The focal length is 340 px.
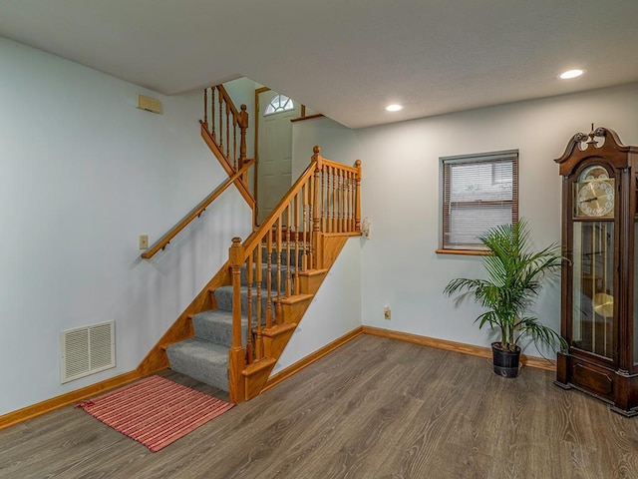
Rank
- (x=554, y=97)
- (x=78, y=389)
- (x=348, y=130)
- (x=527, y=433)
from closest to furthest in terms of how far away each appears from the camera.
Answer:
(x=527, y=433) < (x=78, y=389) < (x=554, y=97) < (x=348, y=130)

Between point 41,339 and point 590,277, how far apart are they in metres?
4.08

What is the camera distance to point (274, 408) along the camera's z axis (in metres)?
2.39

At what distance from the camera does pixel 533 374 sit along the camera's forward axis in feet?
9.71

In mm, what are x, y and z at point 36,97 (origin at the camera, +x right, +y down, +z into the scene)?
(-1895, -953, 2275)

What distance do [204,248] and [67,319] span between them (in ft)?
4.27

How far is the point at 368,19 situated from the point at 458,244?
7.98ft

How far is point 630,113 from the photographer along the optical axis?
275 centimetres

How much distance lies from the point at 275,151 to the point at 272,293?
2507 millimetres

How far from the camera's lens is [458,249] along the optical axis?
354cm

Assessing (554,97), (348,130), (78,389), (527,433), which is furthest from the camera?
(348,130)

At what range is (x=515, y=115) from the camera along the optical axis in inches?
126

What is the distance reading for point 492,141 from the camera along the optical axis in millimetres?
3303

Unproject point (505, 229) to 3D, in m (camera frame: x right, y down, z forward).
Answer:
(1.79, -0.10, 3.25)

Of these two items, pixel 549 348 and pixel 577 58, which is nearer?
pixel 577 58

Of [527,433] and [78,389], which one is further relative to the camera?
[78,389]

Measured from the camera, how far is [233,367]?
96.9 inches

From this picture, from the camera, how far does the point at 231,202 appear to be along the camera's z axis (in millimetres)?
3756

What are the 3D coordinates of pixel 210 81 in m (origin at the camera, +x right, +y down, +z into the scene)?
(-0.88, -1.29, 2.76)

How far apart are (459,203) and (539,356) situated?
5.34 ft

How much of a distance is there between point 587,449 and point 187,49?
346cm

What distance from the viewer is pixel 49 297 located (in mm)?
2361
